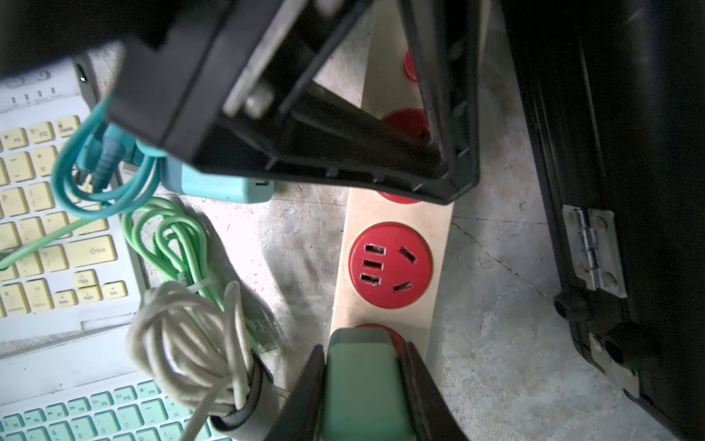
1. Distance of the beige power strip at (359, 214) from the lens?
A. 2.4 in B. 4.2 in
B.
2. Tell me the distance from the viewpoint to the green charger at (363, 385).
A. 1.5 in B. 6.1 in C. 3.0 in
C.
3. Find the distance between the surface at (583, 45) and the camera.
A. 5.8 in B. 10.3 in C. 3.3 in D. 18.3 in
C.
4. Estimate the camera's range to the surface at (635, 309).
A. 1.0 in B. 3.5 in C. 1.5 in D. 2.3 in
B.
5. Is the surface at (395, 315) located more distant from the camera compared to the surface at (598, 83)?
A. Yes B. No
A.
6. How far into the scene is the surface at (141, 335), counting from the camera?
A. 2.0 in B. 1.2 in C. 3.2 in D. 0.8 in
C.
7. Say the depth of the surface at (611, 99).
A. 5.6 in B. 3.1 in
B.
